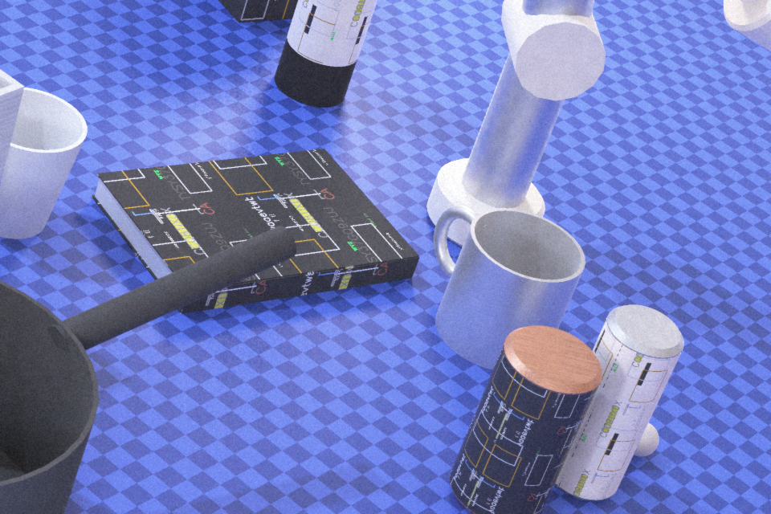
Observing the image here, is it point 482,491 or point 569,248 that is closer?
point 482,491

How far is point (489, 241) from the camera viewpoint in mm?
1654

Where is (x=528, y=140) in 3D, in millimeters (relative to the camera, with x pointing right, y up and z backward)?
(107, 87, -1701)

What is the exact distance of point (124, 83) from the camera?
5.865ft

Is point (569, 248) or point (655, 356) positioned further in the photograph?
point (569, 248)

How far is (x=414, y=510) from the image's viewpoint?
4.834ft

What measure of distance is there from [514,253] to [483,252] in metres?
0.082

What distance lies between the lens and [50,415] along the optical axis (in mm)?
1355

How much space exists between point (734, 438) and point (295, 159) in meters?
0.390

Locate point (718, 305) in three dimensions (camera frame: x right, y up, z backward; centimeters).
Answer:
(26.0, -3.8, -178.1)

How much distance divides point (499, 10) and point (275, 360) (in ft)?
2.043

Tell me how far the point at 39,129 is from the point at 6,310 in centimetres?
27.4

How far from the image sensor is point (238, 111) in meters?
1.804

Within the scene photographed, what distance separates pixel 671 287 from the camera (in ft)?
5.849

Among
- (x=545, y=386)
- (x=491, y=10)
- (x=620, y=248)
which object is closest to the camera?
(x=545, y=386)

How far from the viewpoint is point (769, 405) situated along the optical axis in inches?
66.58

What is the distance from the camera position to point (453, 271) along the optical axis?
64.25 inches

